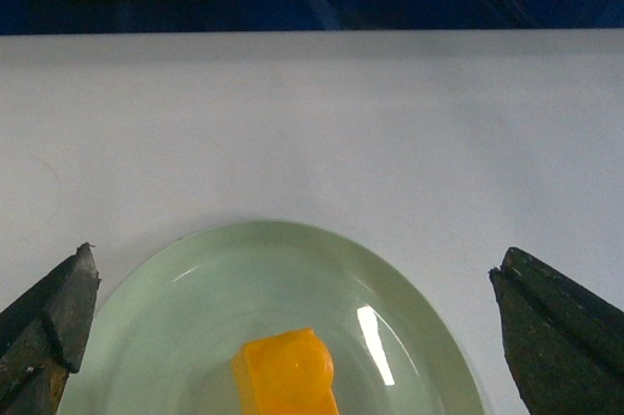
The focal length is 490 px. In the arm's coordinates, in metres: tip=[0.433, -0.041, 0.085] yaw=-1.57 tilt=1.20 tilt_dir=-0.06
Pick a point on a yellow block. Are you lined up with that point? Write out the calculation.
Yellow block: pixel (295, 389)
Where the gripper would land, going straight down: (228, 411)
Error right in the picture ≈ 0.019 m
Error up in the picture ≈ -0.002 m
Picture right, in the arm's axes = (cos(yaw), sin(yaw)) = (cos(-1.57), sin(-1.57)) = (0.001, -1.000)
Picture up, in the arm's axes = (-sin(yaw), cos(yaw)) = (1.000, 0.001)
Move = error right · picture right + error up · picture up = 0.019 · (0.001, -1.000) + (-0.002) · (1.000, 0.001) = (-0.002, -0.019) m
New position = tip + move = (0.433, -0.041) + (-0.002, -0.019) = (0.431, -0.060) m
Length of the move = √((-0.002)² + (-0.019)²) = 0.019 m
Lined up (within 0.02 m)? 0.019 < 0.02, so yes
